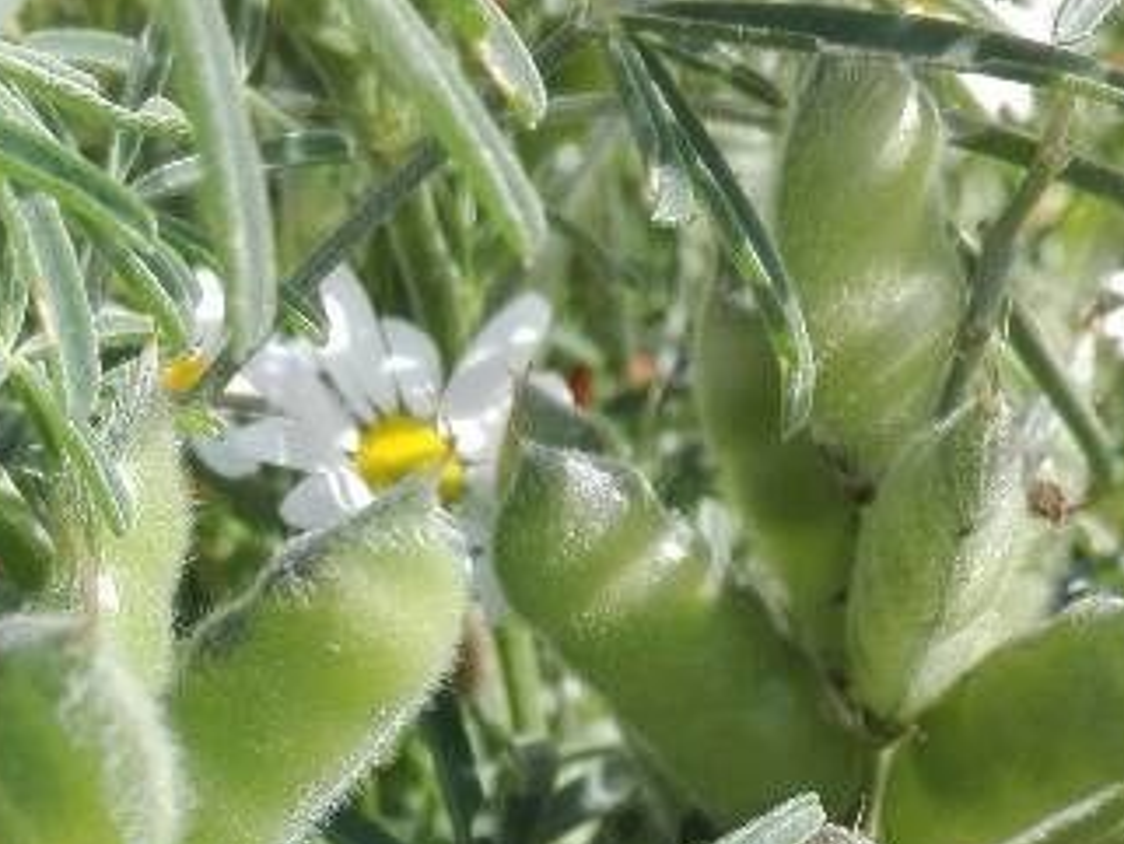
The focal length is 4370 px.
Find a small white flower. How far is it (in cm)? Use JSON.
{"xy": [376, 404], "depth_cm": 35.8}
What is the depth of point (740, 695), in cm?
31.3
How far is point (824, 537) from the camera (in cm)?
31.7
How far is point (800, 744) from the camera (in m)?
0.314
